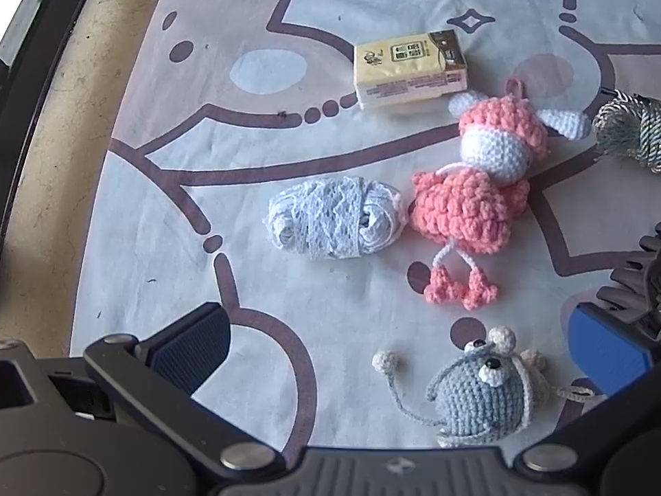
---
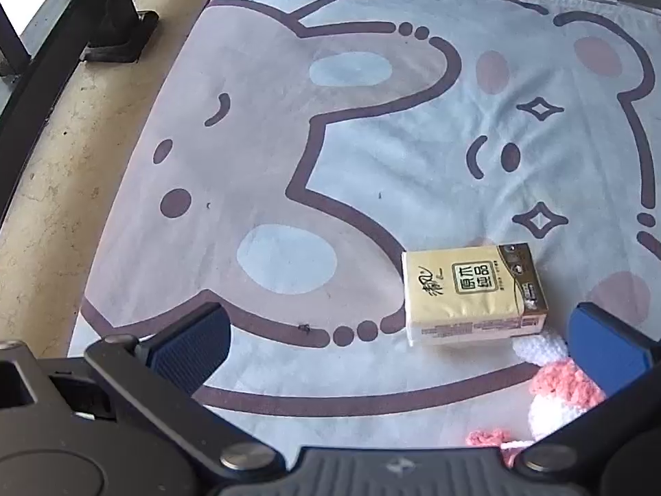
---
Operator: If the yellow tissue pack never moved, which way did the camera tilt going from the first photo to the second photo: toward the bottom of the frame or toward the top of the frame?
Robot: toward the top of the frame
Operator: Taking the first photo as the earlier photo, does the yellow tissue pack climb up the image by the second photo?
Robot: no
